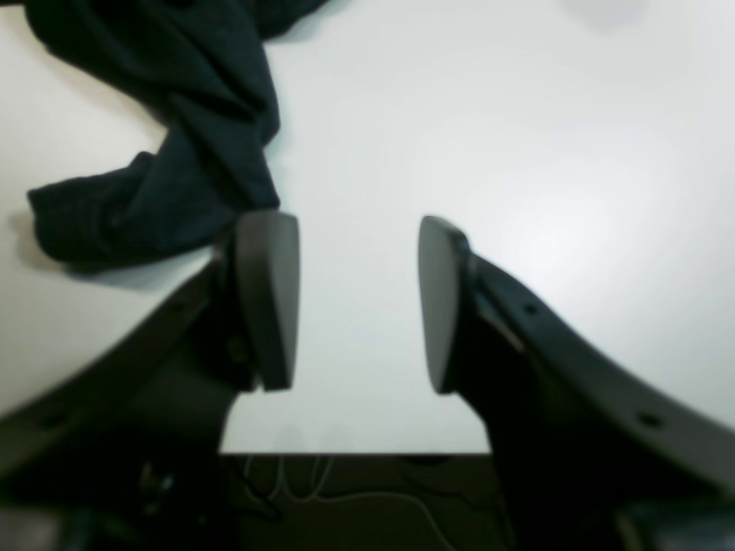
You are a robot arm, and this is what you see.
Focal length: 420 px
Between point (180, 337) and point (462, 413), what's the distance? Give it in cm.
14 centimeters
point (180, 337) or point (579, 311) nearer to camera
point (180, 337)
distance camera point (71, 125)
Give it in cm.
19 centimeters
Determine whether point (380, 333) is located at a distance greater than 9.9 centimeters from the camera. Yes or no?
yes
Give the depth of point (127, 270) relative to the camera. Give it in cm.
17 centimeters
